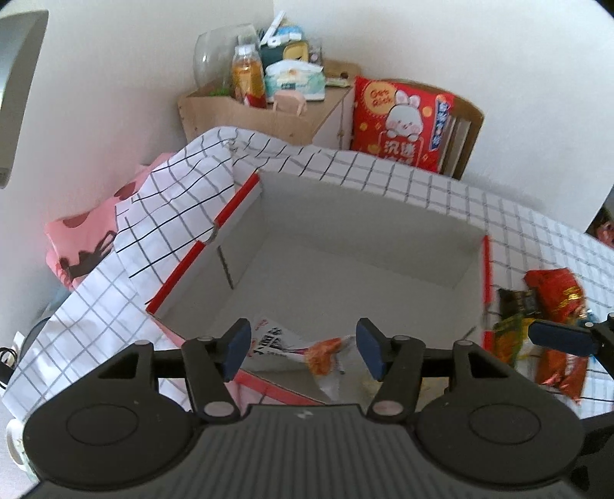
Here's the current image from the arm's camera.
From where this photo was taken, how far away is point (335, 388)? Approx. 24.0 cm
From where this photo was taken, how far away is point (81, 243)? Approx. 38.3 cm
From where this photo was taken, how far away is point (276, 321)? Approx. 32.1 cm
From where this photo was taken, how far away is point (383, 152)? Approx. 93.7 cm
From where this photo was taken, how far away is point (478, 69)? Approx. 72.1 cm
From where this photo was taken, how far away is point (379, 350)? Approx. 9.6 cm
